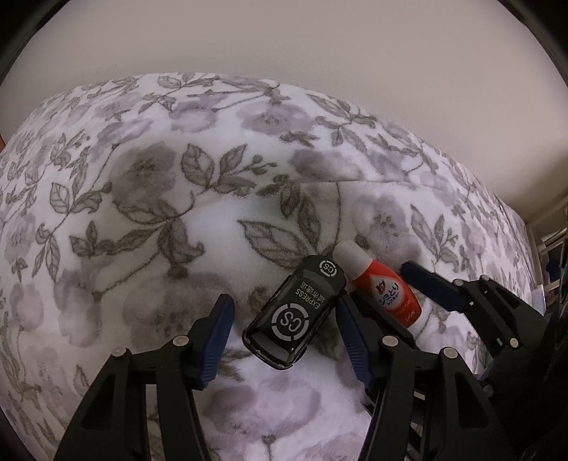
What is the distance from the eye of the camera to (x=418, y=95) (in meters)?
0.209

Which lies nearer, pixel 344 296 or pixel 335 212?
pixel 344 296

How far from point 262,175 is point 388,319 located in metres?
0.133

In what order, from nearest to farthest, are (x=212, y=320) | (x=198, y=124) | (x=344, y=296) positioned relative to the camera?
(x=212, y=320) → (x=344, y=296) → (x=198, y=124)

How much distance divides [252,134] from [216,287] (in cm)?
13.7

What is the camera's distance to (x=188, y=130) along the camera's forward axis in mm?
168

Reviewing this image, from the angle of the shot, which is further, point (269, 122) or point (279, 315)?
point (269, 122)

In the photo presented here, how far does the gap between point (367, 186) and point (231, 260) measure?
0.125 meters

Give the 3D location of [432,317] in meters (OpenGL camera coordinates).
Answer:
(0.126, -0.062, -0.145)

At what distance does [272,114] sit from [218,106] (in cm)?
5.8

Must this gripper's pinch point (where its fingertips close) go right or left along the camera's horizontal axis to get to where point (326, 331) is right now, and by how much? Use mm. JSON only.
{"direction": "right", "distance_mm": 27}

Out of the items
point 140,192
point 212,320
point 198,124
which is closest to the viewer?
point 212,320

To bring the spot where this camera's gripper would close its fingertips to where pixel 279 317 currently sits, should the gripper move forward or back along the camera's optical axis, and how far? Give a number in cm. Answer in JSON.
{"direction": "back", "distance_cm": 3.0}

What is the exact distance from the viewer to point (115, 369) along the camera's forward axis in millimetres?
48

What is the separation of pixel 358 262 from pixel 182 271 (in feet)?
0.362

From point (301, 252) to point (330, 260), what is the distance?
0.021m

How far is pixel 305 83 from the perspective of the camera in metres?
0.235

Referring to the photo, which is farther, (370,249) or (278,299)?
(370,249)

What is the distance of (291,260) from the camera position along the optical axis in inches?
5.54

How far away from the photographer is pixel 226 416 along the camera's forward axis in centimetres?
9.4

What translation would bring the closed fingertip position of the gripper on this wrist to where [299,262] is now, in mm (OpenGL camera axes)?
(11, 23, -11)

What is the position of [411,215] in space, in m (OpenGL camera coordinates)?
(0.121, 0.027, -0.180)

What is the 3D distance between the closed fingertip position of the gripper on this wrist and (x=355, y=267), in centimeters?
5.1

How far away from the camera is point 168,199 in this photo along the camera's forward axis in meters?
0.139

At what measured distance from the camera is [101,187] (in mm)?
130

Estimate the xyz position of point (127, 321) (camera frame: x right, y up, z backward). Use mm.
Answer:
(-95, -47, -103)

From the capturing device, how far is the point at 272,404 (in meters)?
0.102
